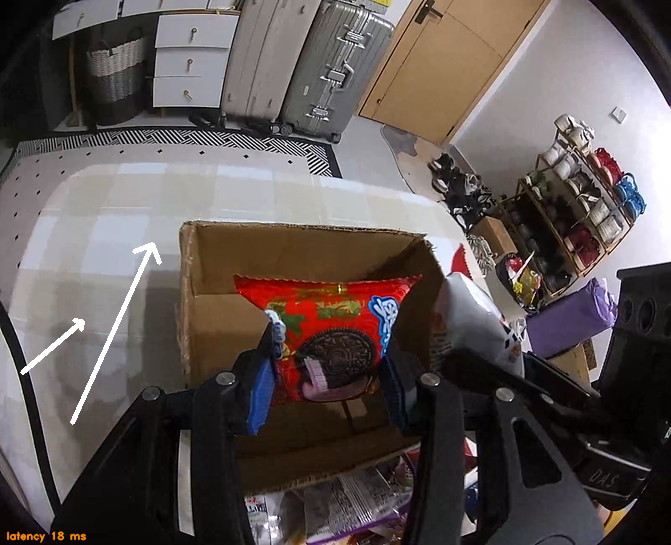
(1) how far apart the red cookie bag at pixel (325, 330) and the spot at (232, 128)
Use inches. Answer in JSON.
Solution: {"result_in": 62.1}
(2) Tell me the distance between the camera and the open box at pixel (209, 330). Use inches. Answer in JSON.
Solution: {"result_in": 8.5}
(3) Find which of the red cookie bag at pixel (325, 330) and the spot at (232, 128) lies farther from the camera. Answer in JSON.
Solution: {"result": "spot at (232, 128)"}
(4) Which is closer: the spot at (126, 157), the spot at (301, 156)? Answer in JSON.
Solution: {"result": "spot at (126, 157)"}
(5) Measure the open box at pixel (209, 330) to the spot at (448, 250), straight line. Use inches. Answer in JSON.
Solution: {"result_in": 18.1}
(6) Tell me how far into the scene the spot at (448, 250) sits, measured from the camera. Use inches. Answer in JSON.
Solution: {"result_in": 19.3}
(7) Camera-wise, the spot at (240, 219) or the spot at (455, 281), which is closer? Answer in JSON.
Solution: {"result": "spot at (455, 281)"}
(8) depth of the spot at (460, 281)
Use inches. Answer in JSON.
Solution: {"result_in": 5.6}
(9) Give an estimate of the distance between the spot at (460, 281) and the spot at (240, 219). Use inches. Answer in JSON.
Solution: {"result_in": 11.6}
